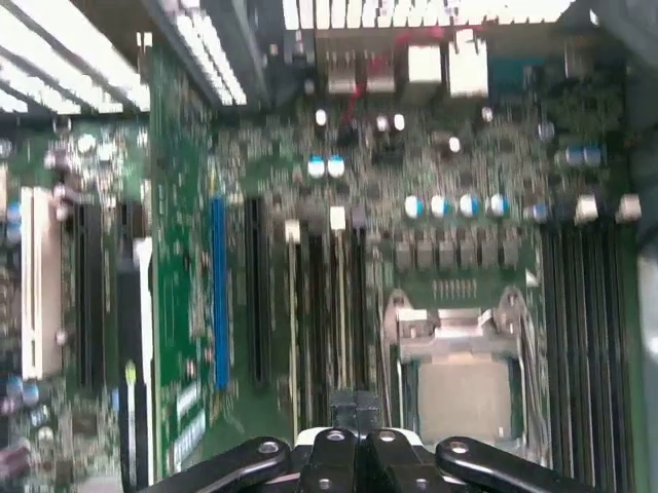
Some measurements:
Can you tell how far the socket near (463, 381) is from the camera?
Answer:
0.191 m
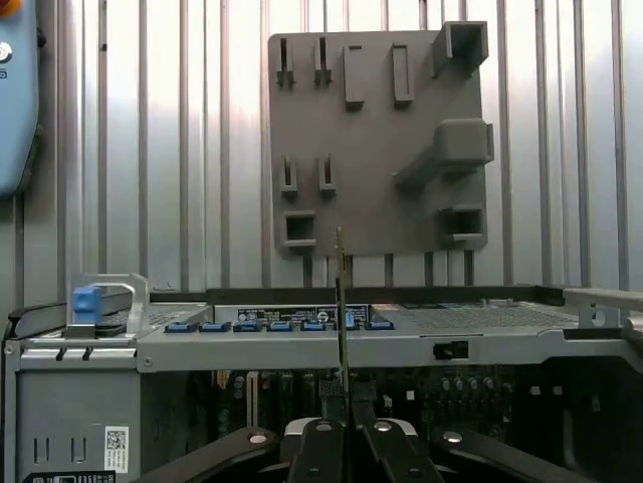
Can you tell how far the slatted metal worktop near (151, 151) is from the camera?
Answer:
0.386 m
